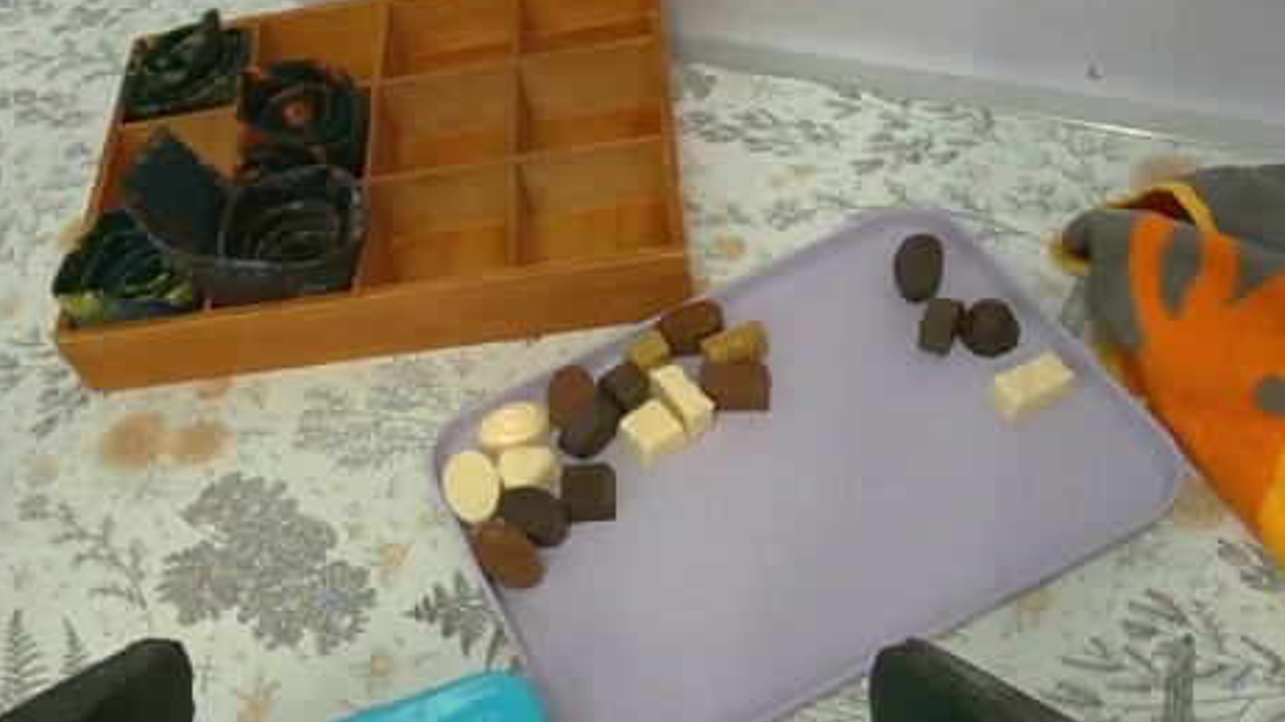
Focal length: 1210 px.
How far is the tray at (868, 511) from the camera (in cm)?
58.5
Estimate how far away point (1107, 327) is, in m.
0.562
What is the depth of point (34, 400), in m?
0.699
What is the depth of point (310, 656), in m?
0.577
